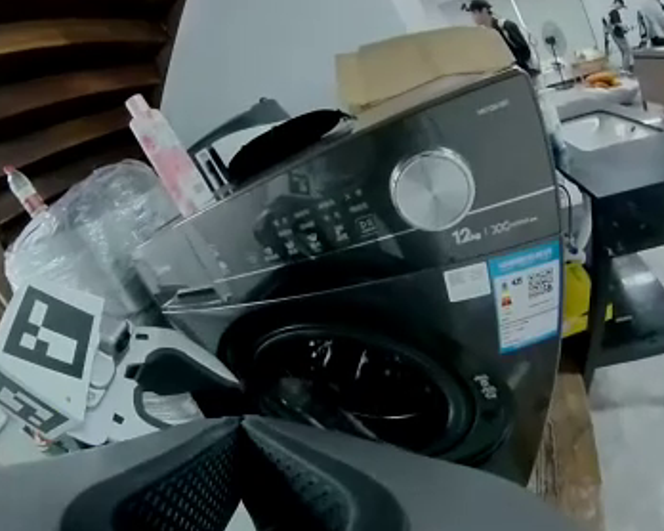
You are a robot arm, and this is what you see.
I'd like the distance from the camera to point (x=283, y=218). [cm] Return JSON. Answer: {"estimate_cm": 28.4}
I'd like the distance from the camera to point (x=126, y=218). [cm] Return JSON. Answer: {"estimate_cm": 68.0}
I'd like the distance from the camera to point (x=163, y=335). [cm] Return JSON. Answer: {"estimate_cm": 21.3}
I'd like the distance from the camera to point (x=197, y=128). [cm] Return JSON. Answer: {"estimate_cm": 159.4}
